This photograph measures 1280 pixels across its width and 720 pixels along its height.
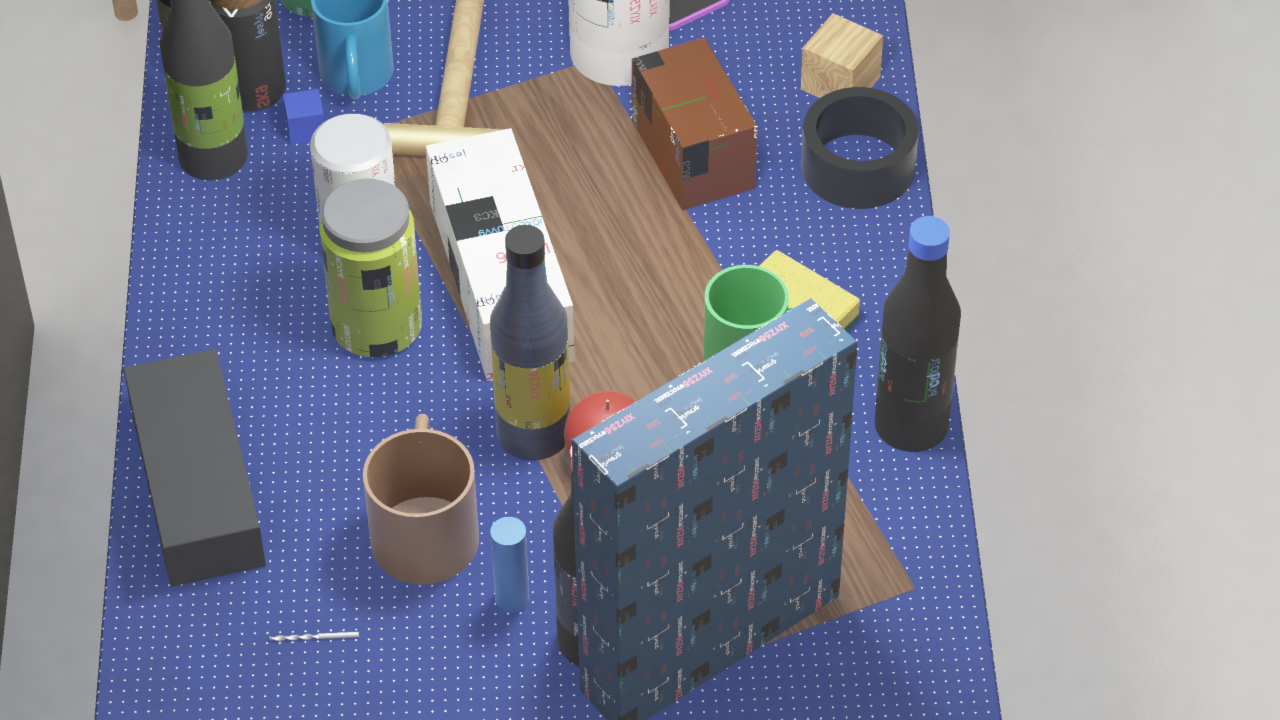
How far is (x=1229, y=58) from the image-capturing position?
3826 mm

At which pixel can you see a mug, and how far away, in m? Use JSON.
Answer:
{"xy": [353, 45], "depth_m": 2.793}

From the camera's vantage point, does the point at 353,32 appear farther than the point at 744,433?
Yes

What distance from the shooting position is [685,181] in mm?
2743

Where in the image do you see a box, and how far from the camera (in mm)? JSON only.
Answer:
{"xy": [712, 513], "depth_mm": 2302}

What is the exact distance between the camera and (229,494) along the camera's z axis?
2.514 m

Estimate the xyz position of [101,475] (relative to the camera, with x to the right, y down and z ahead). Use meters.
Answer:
(-0.568, 0.122, 3.438)

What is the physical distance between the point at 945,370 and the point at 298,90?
2.220ft

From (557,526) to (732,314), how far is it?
34.5cm

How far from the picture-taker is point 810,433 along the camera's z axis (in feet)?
7.605

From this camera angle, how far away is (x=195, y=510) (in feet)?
8.217

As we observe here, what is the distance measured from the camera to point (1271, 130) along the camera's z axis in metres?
3.751

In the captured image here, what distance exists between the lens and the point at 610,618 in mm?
2329

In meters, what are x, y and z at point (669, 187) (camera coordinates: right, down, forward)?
(0.025, -0.148, 2.786)

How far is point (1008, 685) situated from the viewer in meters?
3.263

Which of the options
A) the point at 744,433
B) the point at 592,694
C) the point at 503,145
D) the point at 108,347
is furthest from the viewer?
the point at 108,347

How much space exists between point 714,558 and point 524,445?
290 mm

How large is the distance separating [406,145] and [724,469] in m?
0.638

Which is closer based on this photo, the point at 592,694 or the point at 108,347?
the point at 592,694
